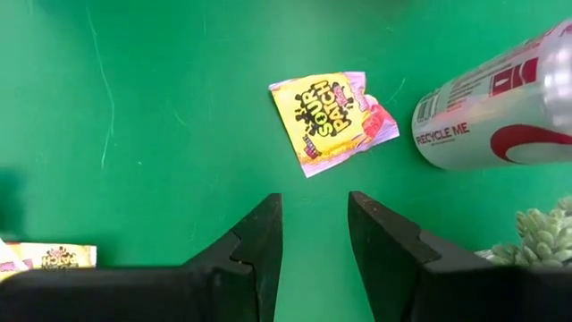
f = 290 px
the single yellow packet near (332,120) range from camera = 8.3in.
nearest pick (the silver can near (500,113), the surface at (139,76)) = The silver can near (500,113).
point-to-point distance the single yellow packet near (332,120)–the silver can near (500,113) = 3.9in.
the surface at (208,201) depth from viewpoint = 8.3in.
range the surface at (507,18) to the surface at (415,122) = 5.4in.
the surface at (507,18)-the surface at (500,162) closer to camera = The surface at (500,162).
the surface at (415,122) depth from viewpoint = 8.7in.
